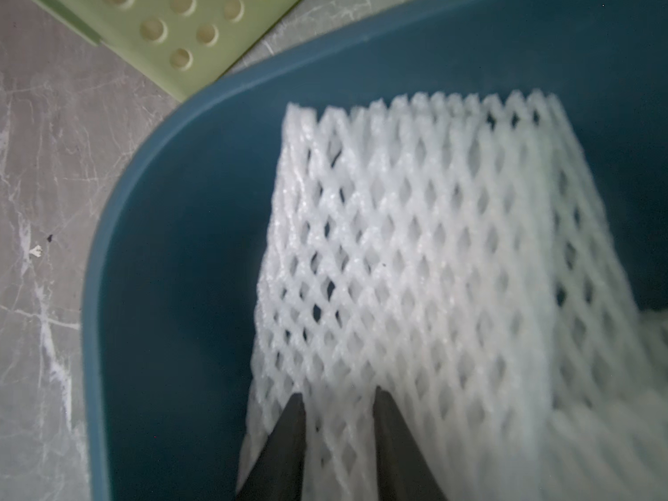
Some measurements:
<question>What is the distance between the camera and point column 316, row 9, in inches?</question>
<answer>5.6 inches</answer>
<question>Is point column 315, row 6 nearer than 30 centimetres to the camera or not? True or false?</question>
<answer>true</answer>
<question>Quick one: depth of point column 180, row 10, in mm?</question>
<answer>111 millimetres</answer>
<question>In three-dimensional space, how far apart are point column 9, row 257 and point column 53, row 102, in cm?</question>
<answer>8.4 centimetres</answer>
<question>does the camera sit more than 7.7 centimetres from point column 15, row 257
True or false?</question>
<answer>true</answer>
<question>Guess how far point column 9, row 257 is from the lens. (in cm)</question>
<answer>16.6 centimetres</answer>
